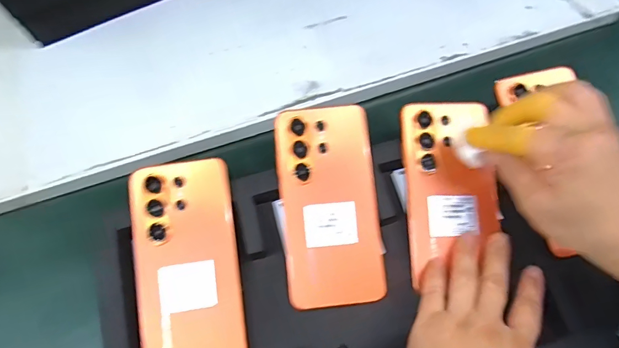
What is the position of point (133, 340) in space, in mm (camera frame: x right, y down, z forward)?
(-135, 128, 307)

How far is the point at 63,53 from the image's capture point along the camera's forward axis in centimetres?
45.8

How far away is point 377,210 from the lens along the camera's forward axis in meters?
0.341

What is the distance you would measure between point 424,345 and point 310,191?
152 millimetres

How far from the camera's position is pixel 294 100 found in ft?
1.330

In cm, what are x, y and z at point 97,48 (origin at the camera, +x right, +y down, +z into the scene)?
(-22.9, -13.4, 46.4)

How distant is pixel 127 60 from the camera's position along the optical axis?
455mm

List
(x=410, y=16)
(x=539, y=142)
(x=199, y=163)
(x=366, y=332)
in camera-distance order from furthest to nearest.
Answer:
(x=410, y=16) → (x=199, y=163) → (x=366, y=332) → (x=539, y=142)

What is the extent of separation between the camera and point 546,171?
26.3cm

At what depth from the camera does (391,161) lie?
36.3 cm

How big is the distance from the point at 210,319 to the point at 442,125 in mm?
258

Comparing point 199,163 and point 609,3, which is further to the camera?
point 609,3

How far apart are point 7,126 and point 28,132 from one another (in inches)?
0.83

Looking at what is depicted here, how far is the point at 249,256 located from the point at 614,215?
10.32 inches

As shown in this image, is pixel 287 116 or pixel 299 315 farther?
pixel 287 116

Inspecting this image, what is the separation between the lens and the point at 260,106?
1.331 ft

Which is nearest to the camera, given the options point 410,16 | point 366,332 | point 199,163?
point 366,332

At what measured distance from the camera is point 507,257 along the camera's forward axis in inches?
12.34

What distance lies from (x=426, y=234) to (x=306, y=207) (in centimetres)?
10.6

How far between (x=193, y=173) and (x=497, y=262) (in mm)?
258

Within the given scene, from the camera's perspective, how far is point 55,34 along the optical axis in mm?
449

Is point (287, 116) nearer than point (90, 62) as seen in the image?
Yes

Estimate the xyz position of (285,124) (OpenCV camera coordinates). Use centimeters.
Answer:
(-2.0, -4.1, 35.3)
